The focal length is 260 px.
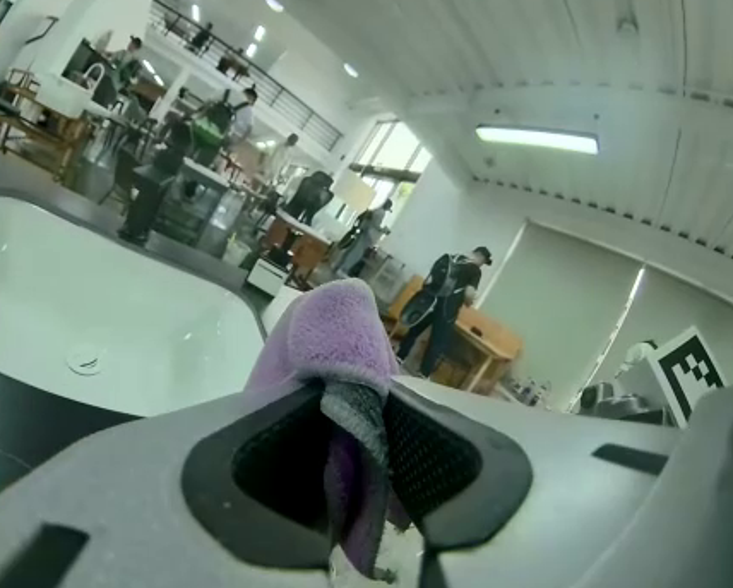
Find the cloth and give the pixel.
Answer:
(329, 355)

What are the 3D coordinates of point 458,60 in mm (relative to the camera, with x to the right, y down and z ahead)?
(946, -2190, 1838)

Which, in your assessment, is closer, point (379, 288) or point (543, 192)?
point (543, 192)

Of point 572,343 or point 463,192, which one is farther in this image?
point 463,192

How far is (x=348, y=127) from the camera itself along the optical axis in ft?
17.995

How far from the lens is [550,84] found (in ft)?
5.052

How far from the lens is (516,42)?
131.9 cm

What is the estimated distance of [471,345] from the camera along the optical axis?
3099 mm

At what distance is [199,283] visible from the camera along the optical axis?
389mm

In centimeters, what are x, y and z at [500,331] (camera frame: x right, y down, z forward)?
(181.0, 54.4, 338.3)

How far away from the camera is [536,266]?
11.270 feet

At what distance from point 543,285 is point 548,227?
862 millimetres

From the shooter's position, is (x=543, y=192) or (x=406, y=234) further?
(x=406, y=234)

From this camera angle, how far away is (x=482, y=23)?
51.17 inches

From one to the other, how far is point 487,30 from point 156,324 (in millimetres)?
2679

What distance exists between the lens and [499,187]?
3.857m

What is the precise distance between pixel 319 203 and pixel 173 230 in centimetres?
173.0

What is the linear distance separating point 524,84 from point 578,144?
0.731 m
